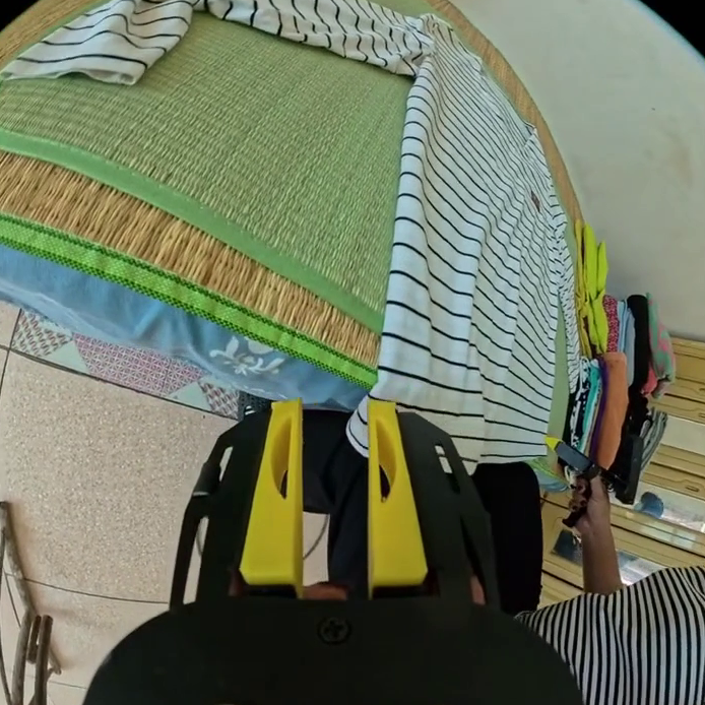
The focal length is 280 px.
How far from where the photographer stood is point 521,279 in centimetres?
40.6

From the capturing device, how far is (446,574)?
0.173 ft

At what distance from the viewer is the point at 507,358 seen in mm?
361

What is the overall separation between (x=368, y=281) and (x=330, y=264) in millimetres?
33

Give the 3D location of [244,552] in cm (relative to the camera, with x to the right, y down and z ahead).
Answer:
(-2.7, 4.8, 5.6)

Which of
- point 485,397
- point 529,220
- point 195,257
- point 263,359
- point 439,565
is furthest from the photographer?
point 529,220

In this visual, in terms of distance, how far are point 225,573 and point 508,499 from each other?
1.527 feet

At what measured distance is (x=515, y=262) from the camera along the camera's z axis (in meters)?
0.389

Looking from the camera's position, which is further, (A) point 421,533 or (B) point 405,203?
(B) point 405,203

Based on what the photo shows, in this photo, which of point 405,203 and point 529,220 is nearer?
point 405,203

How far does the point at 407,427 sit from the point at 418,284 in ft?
0.475

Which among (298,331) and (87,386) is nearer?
(298,331)

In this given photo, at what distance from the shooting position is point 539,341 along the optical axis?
473mm

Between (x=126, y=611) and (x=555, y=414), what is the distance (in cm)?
140.3

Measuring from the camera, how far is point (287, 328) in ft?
0.579

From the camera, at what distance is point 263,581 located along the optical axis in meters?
0.050

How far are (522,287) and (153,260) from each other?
0.467 m

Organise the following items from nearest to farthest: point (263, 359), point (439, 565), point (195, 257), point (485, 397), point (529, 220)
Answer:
point (439, 565), point (195, 257), point (263, 359), point (485, 397), point (529, 220)

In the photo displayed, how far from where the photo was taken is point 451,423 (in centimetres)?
25.1

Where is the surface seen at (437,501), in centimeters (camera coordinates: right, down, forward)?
(2.6, 4.2, 7.4)

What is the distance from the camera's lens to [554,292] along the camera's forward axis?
1.746 ft

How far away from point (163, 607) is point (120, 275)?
1.046 metres

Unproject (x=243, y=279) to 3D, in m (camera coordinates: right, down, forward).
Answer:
(-0.063, -0.044, 0.160)
